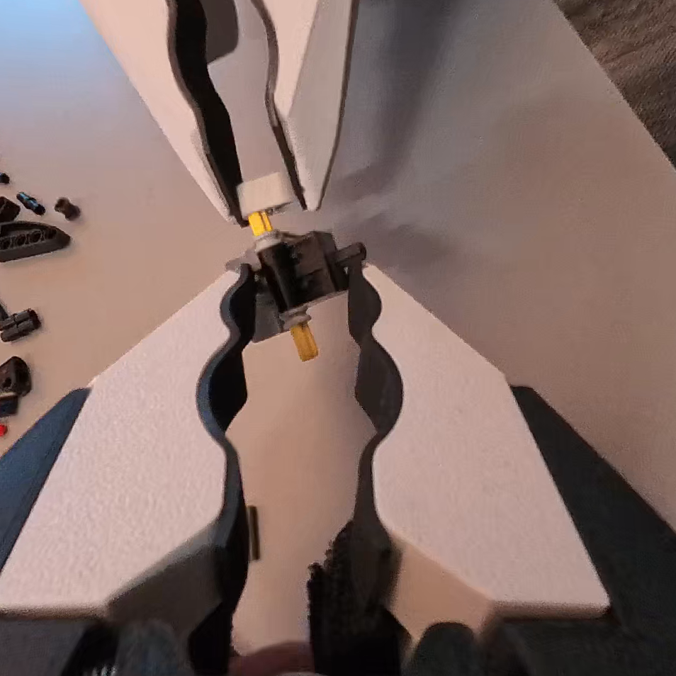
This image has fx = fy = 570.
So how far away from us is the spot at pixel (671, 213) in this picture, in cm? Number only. 17.3
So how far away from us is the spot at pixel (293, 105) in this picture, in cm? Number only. 12.4
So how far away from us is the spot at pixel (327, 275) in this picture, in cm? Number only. 14.0
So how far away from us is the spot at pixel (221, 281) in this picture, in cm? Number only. 12.2
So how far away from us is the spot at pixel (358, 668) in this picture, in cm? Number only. 15.6
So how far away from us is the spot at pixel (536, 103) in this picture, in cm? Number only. 19.7
